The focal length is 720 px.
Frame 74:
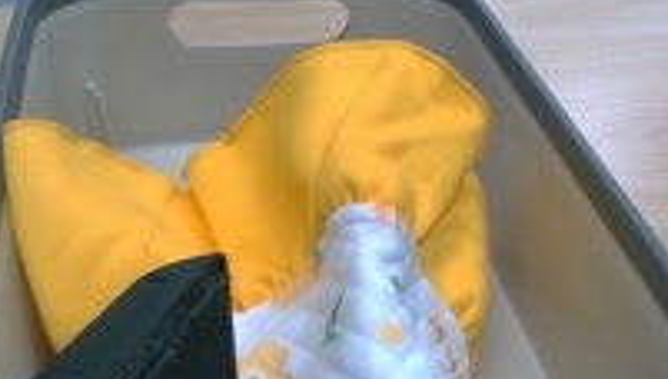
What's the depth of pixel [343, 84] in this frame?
Pixel [343, 84] appears at a camera distance of 25.1 cm.
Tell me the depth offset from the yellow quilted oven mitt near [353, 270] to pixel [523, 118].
Relative to the camera, pixel [523, 118] is deeper than the yellow quilted oven mitt near [353, 270] by 8.3 cm.
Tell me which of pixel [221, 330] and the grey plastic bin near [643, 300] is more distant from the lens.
Depth comparison of pixel [221, 330] and the grey plastic bin near [643, 300]: the farther is the grey plastic bin near [643, 300].
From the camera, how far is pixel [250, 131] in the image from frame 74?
Seen from the camera, pixel [250, 131] in the image from frame 74 lies at a depth of 28.1 cm.
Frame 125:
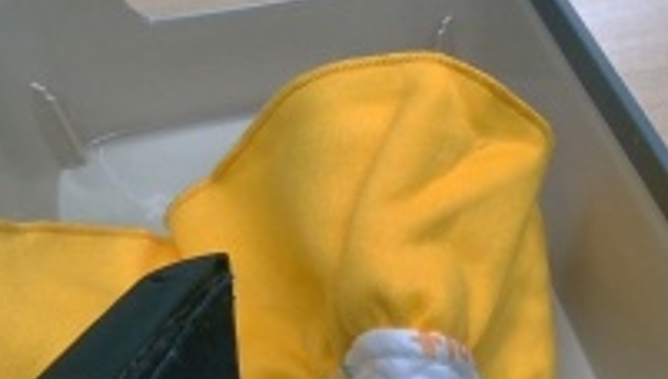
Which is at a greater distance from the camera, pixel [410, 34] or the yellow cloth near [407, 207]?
Of pixel [410, 34] and the yellow cloth near [407, 207], the more distant from the viewpoint is pixel [410, 34].
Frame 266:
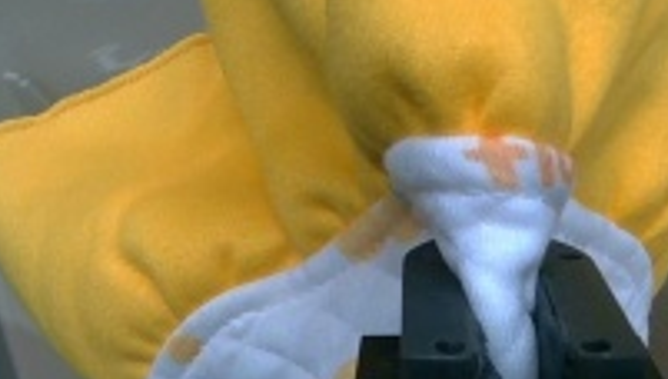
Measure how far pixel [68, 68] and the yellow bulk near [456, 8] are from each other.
A string stretched from pixel [68, 68] to the yellow bulk near [456, 8] would measure 28.1 cm.
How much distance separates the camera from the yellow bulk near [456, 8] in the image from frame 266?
The camera's distance to the yellow bulk near [456, 8] in the image from frame 266 comes out to 8.4 cm.
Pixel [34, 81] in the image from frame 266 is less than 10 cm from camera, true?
No.
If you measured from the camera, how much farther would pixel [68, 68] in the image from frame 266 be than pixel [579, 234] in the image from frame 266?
Along the optical axis, pixel [68, 68] in the image from frame 266 is offset behind pixel [579, 234] in the image from frame 266 by 22.8 cm.
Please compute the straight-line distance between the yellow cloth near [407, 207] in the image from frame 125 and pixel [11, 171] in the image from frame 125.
distance from the yellow cloth near [407, 207] in the image from frame 125 to pixel [11, 171] in the image from frame 125 is roughly 15.4 cm
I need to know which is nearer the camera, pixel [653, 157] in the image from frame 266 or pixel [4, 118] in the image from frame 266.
Comparing pixel [653, 157] in the image from frame 266 with pixel [4, 118] in the image from frame 266, the nearer to the camera is pixel [653, 157] in the image from frame 266.
